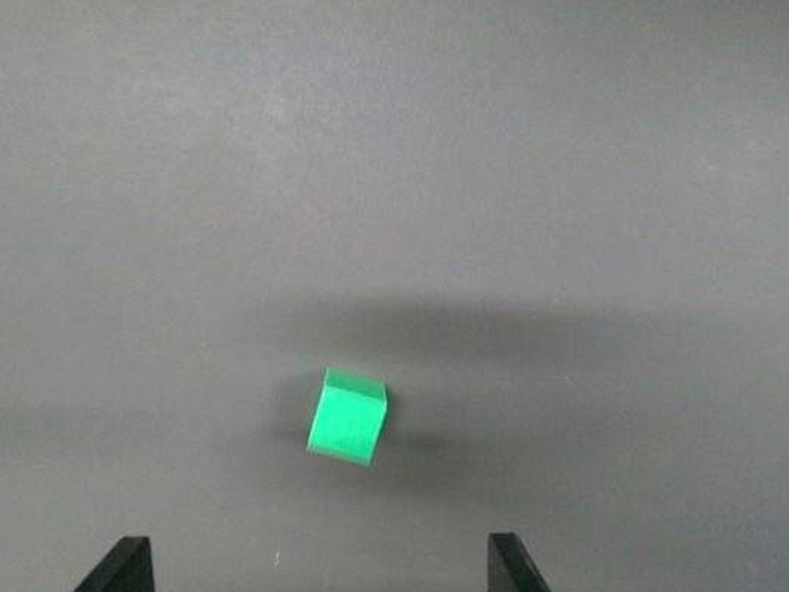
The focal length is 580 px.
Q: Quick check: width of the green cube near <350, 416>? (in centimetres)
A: 3.5 centimetres
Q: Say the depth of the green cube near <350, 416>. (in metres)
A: 0.296 metres
